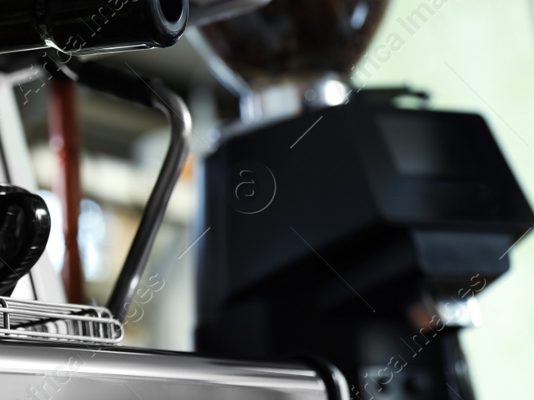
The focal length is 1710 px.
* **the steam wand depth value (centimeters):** 91.3
